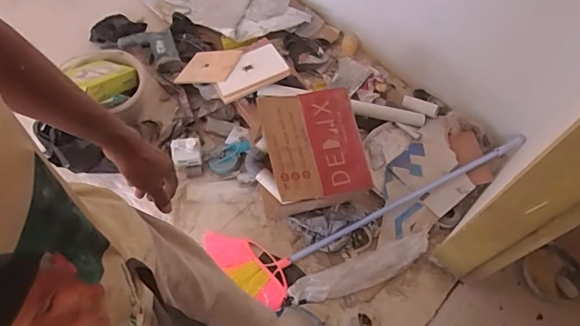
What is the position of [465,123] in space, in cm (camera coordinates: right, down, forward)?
(59.4, -13.3, 152.6)

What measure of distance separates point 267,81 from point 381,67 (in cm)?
49.9

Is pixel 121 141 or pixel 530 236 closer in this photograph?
pixel 121 141

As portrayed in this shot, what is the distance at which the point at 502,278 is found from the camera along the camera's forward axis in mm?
1399

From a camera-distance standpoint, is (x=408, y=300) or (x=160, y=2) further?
(x=160, y=2)

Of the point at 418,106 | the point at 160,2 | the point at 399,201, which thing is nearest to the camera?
the point at 399,201

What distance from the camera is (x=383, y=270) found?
4.438 ft

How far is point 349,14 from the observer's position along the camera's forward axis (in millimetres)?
1595

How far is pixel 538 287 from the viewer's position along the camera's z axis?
137.4cm

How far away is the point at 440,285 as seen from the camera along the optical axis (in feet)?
4.550

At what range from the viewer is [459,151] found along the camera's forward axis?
4.907 feet

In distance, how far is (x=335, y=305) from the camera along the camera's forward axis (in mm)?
1348

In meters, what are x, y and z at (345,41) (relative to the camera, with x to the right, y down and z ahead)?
(0.210, -0.458, 1.714)

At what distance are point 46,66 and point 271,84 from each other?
1.012 m

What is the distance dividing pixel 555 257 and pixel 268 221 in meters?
0.894

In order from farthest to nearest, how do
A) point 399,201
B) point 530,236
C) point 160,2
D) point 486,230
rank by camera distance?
point 160,2 → point 399,201 → point 486,230 → point 530,236

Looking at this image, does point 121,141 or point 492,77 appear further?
point 492,77

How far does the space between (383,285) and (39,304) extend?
121.1cm

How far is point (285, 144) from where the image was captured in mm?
1242

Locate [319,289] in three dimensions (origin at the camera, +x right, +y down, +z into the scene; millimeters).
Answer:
(85, 363, 1318)

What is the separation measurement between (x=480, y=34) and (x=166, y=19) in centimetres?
115.7

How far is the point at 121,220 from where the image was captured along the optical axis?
22.39 inches

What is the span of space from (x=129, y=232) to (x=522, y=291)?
49.37 inches
